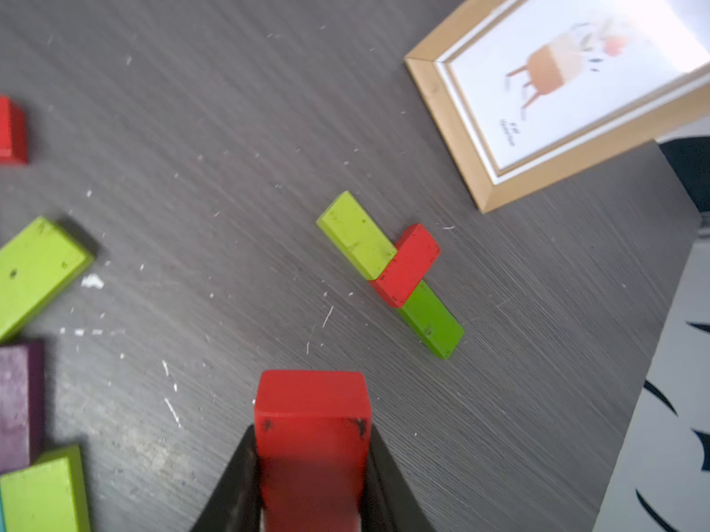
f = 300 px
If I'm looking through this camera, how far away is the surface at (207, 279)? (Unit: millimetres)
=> 185 mm.
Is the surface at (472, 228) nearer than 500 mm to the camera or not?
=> Yep.
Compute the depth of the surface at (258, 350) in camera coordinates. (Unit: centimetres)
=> 19.7 cm.
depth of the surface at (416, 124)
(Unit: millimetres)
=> 264 mm.
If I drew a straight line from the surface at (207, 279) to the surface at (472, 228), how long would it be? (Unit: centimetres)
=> 22.8 cm.
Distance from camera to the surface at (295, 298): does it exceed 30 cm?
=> Nope.
